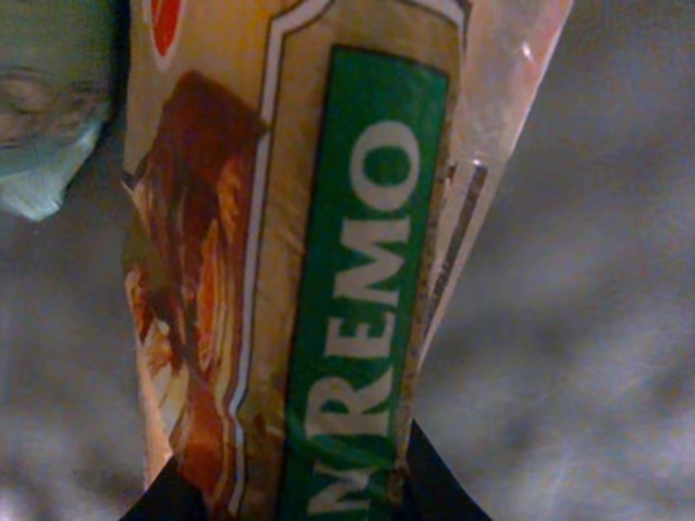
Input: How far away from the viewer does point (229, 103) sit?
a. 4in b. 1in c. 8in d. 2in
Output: d
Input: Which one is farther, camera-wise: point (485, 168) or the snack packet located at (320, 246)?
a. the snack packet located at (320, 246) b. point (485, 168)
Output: b
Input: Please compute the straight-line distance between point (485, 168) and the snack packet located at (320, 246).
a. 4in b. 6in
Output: a
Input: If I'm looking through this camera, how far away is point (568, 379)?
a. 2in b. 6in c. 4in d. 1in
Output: b
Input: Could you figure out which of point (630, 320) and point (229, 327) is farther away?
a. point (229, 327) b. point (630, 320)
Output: b
